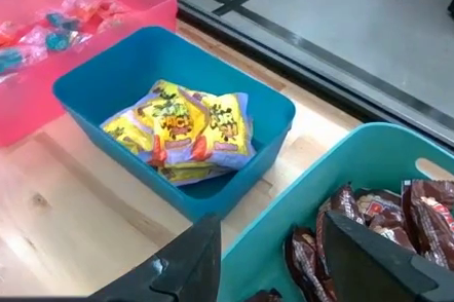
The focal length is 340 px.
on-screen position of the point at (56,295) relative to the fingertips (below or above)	Below
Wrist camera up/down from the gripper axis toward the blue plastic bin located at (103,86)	Up
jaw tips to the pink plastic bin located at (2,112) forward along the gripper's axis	8.1 inches
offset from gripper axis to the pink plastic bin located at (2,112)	Left 9.3 inches, then up 0.0 inches
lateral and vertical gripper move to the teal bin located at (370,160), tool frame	Right 3.5 inches, then down 1.3 inches
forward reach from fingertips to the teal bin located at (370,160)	6.7 inches
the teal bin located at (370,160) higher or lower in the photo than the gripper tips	Higher
